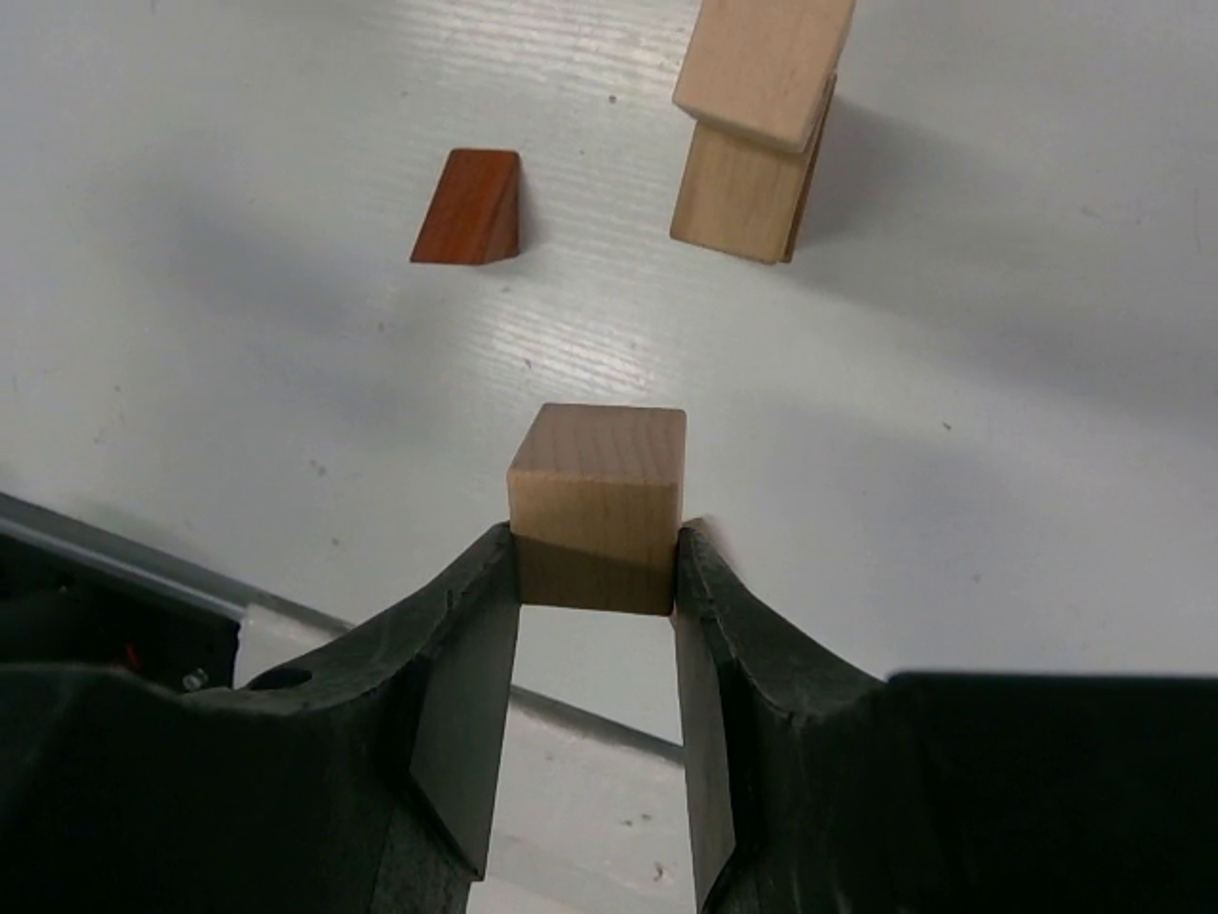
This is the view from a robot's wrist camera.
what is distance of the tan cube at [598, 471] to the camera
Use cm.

12.8 centimetres from the camera.

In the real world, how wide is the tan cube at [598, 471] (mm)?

Around 30 millimetres across.

